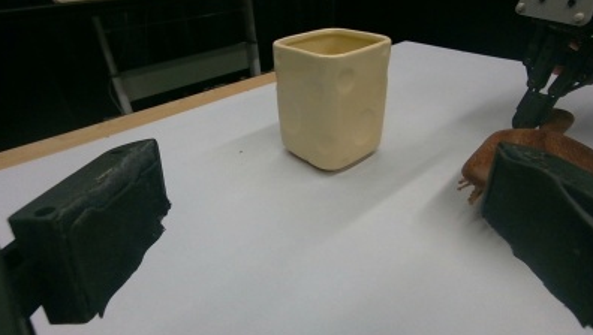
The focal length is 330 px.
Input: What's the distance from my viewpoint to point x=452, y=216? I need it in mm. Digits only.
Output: 249
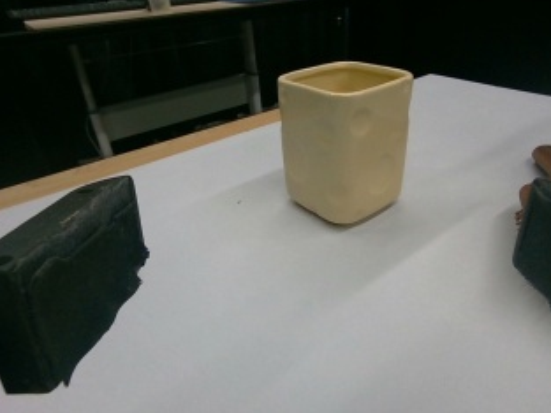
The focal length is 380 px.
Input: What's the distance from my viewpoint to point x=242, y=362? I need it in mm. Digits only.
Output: 208
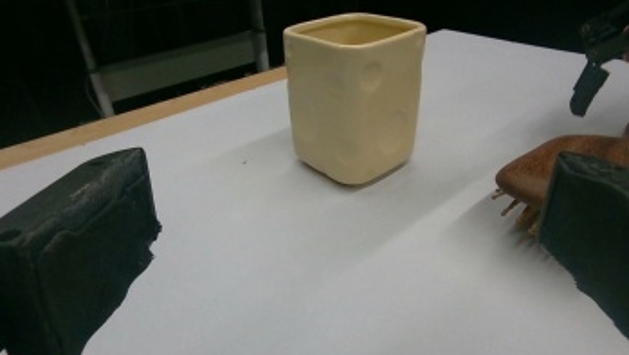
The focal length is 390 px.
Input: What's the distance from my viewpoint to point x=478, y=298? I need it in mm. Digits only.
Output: 212
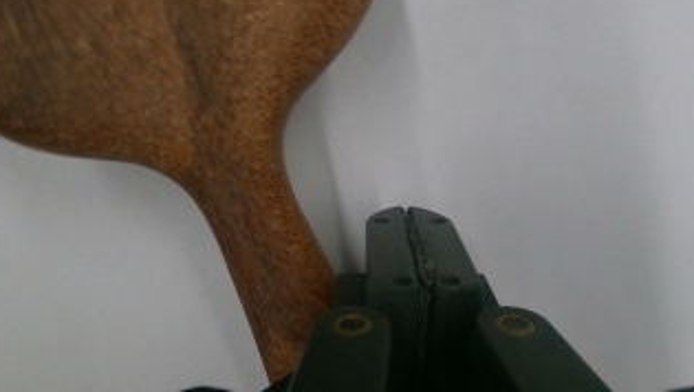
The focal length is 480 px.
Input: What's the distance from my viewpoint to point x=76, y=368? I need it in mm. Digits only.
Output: 119
